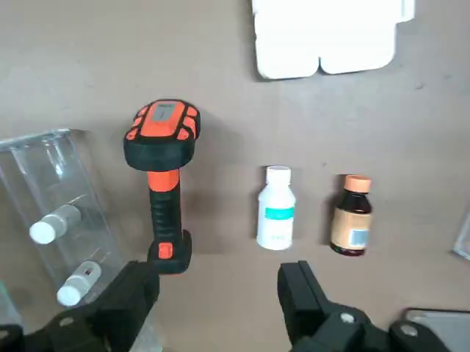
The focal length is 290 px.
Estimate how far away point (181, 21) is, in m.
0.321
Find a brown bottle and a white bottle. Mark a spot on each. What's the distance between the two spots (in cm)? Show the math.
Brown bottle: at (353, 213), depth: about 34.5 cm
White bottle: at (276, 198), depth: about 33.9 cm
Gap in the image plane: about 9.7 cm
Depth gap = 34.5 - 33.9 = 0.6 cm
Straight-line distance = sqrt(gap in the image plane^2 + depth gap^2) = sqrt(9.7^2 + 0.6^2) = 9.7 cm
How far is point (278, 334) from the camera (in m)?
0.432
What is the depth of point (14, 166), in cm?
35.4
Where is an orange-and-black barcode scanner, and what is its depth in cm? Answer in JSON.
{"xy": [160, 138], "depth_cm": 26.5}
